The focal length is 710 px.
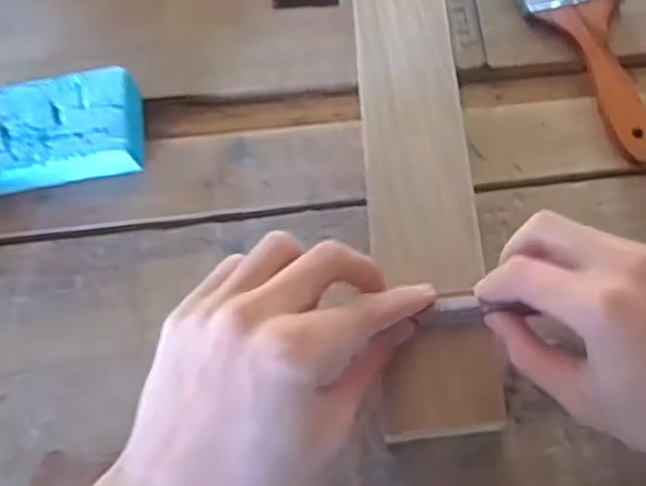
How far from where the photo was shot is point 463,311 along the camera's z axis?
1.156 ft

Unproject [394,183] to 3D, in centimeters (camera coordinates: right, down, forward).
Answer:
(4.1, -3.3, 39.2)

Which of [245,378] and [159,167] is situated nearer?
[245,378]

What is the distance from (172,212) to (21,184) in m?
0.08

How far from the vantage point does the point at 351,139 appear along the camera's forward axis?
43.3 cm

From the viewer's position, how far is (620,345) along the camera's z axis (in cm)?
27.7

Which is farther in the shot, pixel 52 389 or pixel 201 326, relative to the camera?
pixel 52 389

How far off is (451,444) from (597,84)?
237 millimetres

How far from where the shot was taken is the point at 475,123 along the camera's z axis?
1.420 ft

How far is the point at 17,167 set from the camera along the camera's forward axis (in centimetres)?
43.0

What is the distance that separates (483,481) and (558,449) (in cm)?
4.1

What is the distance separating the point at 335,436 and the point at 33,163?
0.24m

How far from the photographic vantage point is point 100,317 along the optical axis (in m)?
0.42

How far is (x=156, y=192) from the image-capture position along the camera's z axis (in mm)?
443

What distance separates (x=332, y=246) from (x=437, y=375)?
0.09m

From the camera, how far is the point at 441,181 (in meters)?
0.39

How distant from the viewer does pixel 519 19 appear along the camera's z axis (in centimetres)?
45.7

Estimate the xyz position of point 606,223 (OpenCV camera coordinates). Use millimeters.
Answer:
(167, -11, 400)

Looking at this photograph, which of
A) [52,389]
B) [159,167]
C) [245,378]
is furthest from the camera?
[159,167]

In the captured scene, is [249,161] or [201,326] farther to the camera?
[249,161]

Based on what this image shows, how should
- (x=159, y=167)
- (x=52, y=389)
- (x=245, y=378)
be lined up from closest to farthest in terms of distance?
(x=245, y=378) → (x=52, y=389) → (x=159, y=167)

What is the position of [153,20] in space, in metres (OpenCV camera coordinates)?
(-0.114, -0.154, 0.497)
